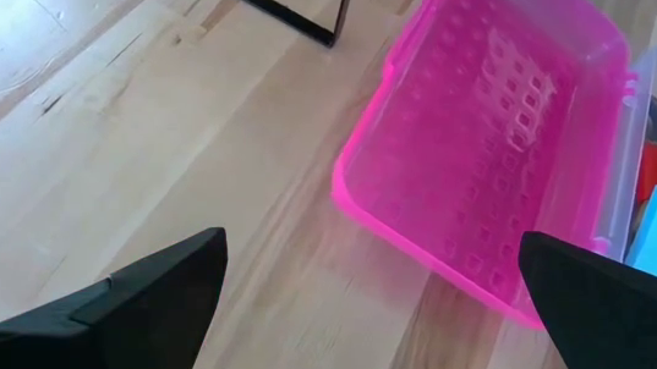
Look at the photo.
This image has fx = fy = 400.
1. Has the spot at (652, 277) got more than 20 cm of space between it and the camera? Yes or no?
no
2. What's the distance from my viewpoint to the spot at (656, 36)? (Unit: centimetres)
30.6 cm
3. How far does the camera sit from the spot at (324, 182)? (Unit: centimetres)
21.4 cm
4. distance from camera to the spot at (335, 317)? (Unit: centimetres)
18.9 cm
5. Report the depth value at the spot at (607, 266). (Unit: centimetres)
8.0 cm
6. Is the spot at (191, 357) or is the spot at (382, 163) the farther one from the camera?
the spot at (382, 163)
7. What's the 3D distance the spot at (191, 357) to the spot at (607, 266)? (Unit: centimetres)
9.2 cm
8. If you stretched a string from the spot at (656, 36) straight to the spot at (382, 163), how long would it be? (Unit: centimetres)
27.4 cm
